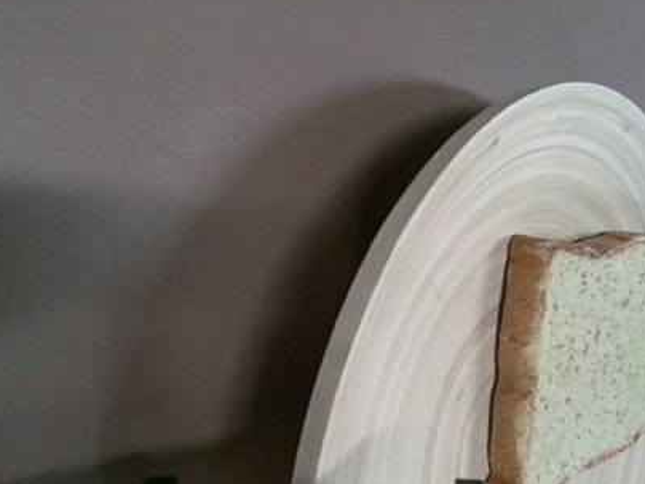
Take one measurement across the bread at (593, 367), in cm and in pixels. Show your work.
Physical span ≈ 11.0 cm
Edges: (584, 468), (605, 234)
Span in the image = √((605 − 584)² + (468 − 234)²) = 235 px
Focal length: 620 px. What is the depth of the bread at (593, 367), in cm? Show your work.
Distance from the camera = focal length × physical span ÷ span in the image = 620 × 11.0 ÷ 235 = 29.0 cm
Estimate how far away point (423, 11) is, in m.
0.227
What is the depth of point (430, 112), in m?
0.235
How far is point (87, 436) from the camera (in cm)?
15.3
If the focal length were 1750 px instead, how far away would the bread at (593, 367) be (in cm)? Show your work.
Distance from the camera = focal length × physical span ÷ span in the image = 1750 × 11.0 ÷ 235 = 81.9 cm
